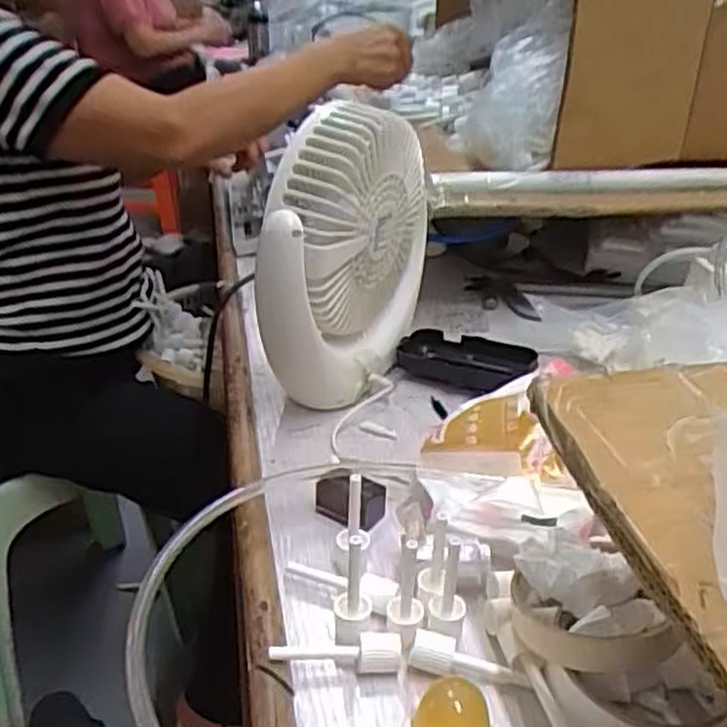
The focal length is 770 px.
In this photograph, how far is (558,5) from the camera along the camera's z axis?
0.761 metres

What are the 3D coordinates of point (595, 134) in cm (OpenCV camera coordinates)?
(23.1, -22.7, 76.6)

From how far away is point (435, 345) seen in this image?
65.4 cm

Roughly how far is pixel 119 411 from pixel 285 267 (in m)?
0.498

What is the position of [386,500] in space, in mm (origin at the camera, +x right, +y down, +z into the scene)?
(15, 89, 499)

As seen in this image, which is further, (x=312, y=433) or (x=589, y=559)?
(x=312, y=433)

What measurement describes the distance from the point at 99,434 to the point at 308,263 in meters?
0.529

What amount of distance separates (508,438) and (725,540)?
0.266 meters

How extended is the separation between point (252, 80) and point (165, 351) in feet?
1.173

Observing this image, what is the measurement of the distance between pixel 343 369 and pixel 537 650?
0.274 meters

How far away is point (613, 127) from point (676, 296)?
0.237m

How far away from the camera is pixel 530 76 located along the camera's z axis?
0.704m

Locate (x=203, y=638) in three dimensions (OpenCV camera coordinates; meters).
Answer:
(-0.262, 0.450, 1.259)

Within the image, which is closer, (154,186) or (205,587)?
(205,587)

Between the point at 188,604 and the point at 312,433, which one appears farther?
the point at 188,604

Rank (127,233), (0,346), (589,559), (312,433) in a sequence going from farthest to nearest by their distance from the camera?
(127,233) → (0,346) → (312,433) → (589,559)

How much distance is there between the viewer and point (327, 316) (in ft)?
1.822

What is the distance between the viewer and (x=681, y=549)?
0.267 m

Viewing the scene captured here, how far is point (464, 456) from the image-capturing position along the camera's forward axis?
494mm

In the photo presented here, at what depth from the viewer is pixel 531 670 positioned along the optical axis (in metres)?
0.373

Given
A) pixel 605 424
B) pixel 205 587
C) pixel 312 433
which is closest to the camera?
pixel 605 424

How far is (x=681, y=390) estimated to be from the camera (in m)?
0.353

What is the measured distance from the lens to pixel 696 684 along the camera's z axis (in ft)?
1.228
